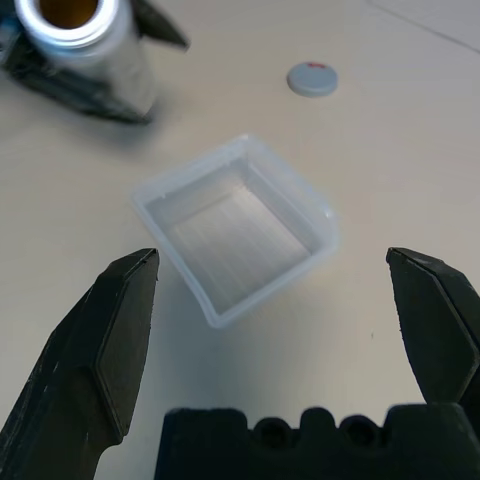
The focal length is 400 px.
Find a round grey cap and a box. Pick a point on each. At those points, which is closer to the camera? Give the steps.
Round grey cap: at (312, 78), depth ≈ 39.3 cm
Box: at (239, 226), depth ≈ 29.4 cm
Comparison: 29.4 < 39.3
Closer: box
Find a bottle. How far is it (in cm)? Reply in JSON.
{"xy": [87, 35], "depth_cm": 20.3}
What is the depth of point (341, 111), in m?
0.370
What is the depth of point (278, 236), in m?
0.290
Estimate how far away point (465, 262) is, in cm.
27.1
